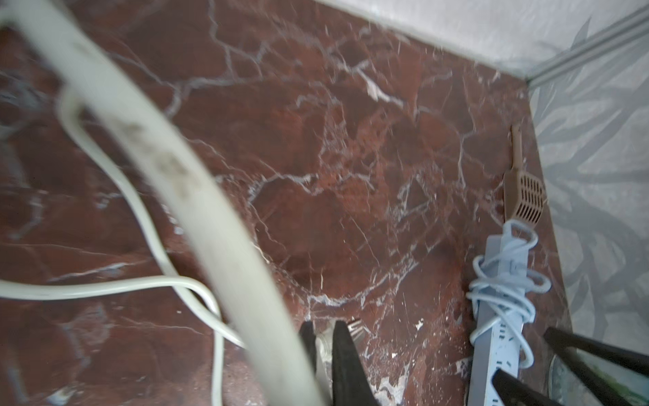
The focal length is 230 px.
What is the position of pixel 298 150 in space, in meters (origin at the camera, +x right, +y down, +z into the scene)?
(-0.029, -0.054, 0.253)

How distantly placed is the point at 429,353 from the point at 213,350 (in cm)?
25.7

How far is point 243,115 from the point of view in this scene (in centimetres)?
23.2

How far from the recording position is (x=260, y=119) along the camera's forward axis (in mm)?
239

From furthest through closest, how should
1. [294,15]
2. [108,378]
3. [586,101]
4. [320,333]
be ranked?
[586,101]
[294,15]
[320,333]
[108,378]

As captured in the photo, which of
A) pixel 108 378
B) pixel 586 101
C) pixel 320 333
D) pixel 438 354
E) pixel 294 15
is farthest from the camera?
pixel 586 101

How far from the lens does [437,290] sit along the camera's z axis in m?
0.316

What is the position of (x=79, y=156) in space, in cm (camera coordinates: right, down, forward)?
(-18.6, -3.3, 17.4)

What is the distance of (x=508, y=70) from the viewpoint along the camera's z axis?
49.3cm

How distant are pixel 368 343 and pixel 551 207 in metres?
0.597

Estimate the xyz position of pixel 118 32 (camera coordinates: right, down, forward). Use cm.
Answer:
(-17.6, -13.6, 19.5)

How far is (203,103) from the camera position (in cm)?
21.7

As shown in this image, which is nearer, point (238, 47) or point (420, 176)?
point (238, 47)

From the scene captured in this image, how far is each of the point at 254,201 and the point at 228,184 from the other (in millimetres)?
28

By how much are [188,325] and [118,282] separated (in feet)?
0.195

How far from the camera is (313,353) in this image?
7.9cm

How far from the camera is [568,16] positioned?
414 mm

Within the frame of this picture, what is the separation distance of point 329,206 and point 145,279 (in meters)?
0.175

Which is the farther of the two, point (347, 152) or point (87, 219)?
point (347, 152)

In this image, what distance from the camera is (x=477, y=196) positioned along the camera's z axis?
383 millimetres

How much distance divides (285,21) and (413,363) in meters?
0.412

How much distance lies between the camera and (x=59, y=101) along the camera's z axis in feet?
0.568

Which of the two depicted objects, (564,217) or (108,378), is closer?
(108,378)
